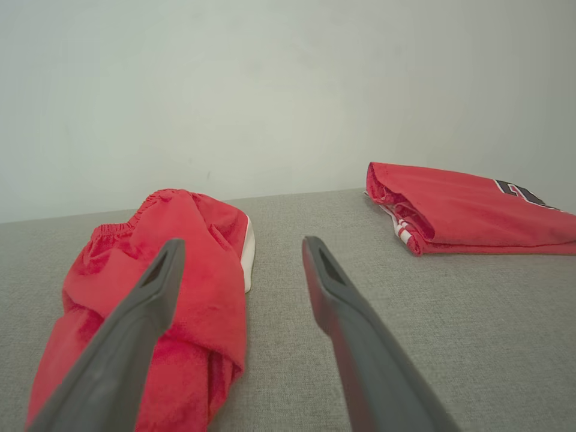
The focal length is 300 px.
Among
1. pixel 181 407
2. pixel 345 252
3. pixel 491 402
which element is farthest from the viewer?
pixel 345 252

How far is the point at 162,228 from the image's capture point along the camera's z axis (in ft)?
0.823

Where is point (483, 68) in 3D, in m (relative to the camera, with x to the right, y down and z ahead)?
(0.370, -0.280, 0.600)

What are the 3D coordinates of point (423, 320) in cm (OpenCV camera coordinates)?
(10.6, 8.2, 23.5)

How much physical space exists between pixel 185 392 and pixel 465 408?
0.169 m

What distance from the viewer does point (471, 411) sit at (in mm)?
175

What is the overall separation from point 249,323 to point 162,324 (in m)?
0.159

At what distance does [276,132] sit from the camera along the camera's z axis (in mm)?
615

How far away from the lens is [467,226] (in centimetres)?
30.5

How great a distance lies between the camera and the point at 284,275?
28.3cm

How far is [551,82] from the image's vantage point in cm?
61.9

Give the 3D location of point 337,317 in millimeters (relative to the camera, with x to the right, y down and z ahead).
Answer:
(13, 27, 78)

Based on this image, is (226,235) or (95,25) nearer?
(226,235)

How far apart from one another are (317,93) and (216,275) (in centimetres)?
48.6

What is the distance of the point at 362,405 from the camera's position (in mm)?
61

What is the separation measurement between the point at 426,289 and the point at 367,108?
44.6 cm

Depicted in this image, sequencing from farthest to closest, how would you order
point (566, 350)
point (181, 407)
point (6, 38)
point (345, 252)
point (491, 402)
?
point (6, 38), point (345, 252), point (566, 350), point (491, 402), point (181, 407)

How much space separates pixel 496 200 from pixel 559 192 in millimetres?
537

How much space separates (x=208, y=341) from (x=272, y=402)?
0.059 meters

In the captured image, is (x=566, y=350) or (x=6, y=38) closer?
(x=566, y=350)

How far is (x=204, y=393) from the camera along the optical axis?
0.156 meters

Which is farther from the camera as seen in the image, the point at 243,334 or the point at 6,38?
the point at 6,38

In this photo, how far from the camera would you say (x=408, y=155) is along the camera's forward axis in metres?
0.656
